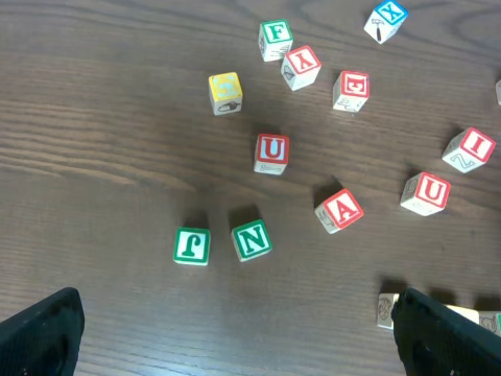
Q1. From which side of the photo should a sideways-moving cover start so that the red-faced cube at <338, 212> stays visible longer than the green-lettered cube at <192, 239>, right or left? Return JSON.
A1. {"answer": "left"}

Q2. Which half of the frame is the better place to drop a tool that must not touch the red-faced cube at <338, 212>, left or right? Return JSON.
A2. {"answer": "left"}

